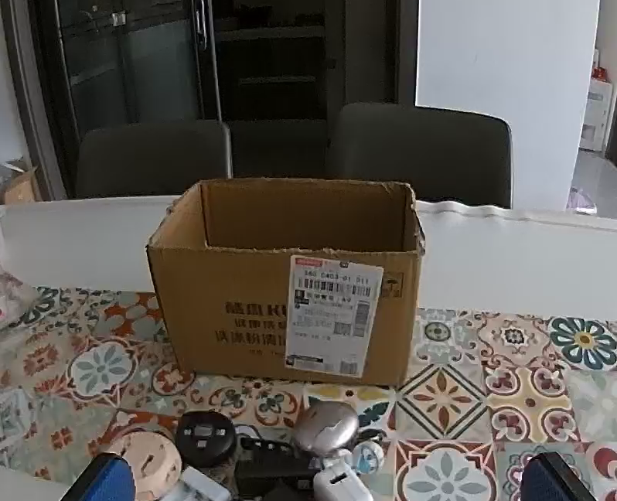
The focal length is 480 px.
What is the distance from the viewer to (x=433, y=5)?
4.411 feet

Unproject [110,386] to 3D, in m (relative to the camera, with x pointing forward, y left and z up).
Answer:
(0.468, 0.216, -0.141)

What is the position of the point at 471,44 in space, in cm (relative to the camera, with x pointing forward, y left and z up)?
(139.0, -51.4, 68.7)

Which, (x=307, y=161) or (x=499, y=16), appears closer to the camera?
(x=499, y=16)

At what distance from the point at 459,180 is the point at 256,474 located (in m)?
0.755

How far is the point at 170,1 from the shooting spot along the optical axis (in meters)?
1.562

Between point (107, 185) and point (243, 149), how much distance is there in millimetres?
2382

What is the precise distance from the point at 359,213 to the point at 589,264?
0.393 metres

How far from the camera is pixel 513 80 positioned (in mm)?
1427

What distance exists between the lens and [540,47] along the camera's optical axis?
1347 millimetres

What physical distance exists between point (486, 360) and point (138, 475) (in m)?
0.365

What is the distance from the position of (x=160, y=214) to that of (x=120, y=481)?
76.3cm

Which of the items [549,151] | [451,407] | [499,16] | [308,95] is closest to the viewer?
[451,407]

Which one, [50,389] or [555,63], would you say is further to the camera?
[555,63]

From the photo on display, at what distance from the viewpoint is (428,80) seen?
1.480 meters

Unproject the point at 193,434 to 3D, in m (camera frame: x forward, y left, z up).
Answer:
(0.379, 0.100, -0.156)

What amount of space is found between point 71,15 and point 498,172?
5.632 feet

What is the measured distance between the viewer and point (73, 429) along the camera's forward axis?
417mm

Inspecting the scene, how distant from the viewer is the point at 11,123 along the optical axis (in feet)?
5.758

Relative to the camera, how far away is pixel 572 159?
1530 mm

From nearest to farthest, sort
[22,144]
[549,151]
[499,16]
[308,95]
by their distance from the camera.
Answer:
[499,16] < [549,151] < [22,144] < [308,95]

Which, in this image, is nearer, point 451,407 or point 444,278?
point 451,407

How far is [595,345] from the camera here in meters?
0.484
